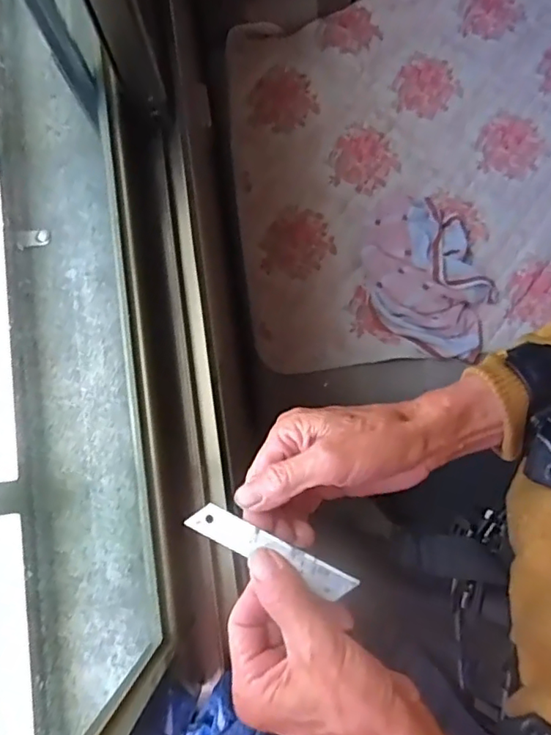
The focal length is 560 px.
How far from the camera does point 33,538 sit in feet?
1.794

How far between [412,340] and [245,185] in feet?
1.401

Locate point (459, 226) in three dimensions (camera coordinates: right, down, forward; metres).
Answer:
(0.337, -0.258, 1.031)

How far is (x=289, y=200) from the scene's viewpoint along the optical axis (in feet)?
3.386

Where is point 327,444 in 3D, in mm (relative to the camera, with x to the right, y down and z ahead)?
(30, 44, 323)

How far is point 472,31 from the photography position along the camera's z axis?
114.0cm

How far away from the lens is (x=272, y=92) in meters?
1.075

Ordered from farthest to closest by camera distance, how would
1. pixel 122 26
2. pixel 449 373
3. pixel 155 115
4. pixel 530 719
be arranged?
pixel 449 373
pixel 155 115
pixel 122 26
pixel 530 719

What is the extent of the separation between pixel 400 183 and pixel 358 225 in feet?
0.426

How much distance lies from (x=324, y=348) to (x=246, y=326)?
0.173 metres

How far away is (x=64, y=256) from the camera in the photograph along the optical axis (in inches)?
23.18

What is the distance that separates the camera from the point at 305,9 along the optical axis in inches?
45.61

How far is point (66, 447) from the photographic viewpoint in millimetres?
560

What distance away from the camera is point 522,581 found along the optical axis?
0.350m

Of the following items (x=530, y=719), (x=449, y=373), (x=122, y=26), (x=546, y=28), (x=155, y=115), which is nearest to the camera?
(x=530, y=719)

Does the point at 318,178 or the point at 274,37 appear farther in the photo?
the point at 274,37

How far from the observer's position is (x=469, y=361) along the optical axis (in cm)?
99.2

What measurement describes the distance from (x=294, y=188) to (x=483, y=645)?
2.727 feet

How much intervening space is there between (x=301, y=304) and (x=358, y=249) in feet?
0.509

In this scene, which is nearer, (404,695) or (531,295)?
(404,695)

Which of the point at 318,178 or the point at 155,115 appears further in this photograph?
the point at 318,178

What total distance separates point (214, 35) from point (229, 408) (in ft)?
2.490

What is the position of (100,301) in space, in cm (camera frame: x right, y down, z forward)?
(-17.9, -6.7, 57.5)
